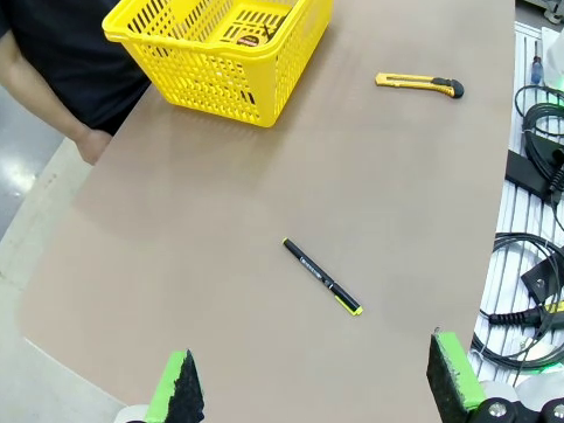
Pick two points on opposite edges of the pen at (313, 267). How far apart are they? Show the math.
Real size ≈ 13.4 cm
Opposite edges: (284, 238), (359, 313)
Size in pixels = √((359 − 284)² + (313 − 238)²) = 106 px
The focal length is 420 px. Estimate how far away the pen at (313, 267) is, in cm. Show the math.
Depth = focal length × real size ÷ size in pixels = 420 × 13.4 ÷ 106 = 53.1 cm
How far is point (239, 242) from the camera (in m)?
0.548
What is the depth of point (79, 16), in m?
0.646
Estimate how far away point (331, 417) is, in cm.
44.6
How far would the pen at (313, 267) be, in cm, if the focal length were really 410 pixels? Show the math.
Depth = focal length × real size ÷ size in pixels = 410 × 13.4 ÷ 106 = 51.8 cm
